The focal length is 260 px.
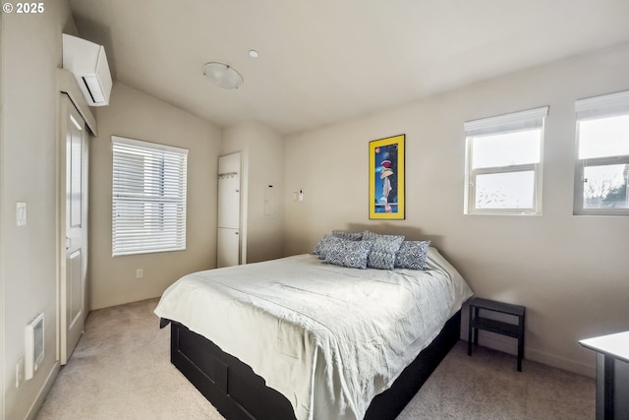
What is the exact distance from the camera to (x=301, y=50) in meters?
2.41

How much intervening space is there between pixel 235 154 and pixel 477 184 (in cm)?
316

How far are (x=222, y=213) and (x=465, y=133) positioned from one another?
136 inches

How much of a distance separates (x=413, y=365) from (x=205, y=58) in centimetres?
324

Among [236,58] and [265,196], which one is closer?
[236,58]

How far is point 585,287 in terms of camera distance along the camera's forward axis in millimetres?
2059

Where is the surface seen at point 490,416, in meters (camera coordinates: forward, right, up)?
(1.62, 1.08, -1.27)

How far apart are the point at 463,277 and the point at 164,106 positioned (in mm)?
4306

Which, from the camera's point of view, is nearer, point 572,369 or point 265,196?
point 572,369

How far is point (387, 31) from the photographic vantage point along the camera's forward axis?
2068 mm

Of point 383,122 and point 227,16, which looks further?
point 383,122

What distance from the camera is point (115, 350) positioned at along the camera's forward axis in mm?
2287

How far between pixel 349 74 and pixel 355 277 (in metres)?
1.97

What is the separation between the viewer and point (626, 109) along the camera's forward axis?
6.45 ft

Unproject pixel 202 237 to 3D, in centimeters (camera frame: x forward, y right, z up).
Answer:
(412, -175, -43)

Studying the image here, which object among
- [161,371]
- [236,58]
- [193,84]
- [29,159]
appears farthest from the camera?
[193,84]

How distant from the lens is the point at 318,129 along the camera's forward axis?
3869 mm

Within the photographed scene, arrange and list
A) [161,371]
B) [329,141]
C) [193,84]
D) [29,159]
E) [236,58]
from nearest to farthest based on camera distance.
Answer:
[29,159] → [161,371] → [236,58] → [193,84] → [329,141]

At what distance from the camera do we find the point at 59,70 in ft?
6.29

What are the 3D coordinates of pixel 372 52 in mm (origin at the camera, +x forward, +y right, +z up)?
(2299, 511, 1373)

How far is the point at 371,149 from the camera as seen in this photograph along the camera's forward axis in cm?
330

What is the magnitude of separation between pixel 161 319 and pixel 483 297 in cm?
285

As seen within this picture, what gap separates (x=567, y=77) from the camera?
214 centimetres
